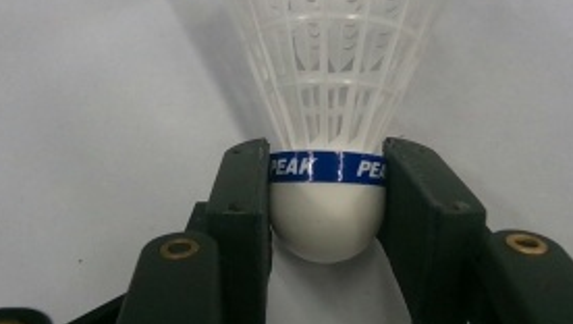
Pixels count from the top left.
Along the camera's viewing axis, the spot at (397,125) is 120 millimeters out.
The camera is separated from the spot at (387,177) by 89 millimeters.
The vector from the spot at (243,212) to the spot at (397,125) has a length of 64 millimeters.
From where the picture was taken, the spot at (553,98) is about 118 millimeters away.
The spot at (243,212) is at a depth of 70 millimeters.
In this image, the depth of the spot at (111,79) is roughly 134 millimeters.
